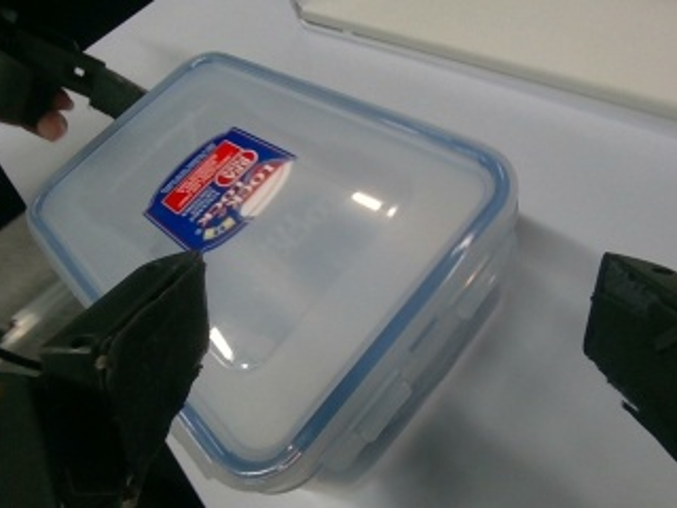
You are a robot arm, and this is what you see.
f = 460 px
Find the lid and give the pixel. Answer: (273, 242)
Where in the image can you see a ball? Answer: The camera can't see the ball from here.
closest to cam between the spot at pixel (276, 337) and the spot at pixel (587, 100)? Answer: The spot at pixel (276, 337).
